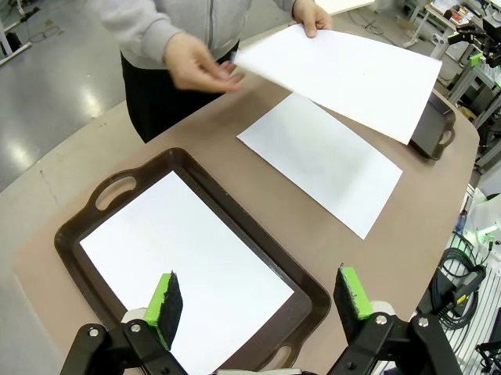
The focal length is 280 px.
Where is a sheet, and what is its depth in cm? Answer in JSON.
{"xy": [311, 148], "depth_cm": 56.7}
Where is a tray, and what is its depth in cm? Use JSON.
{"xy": [305, 308], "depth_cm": 41.4}
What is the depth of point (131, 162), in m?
0.50
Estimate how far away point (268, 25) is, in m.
2.32
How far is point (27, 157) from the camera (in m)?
1.42
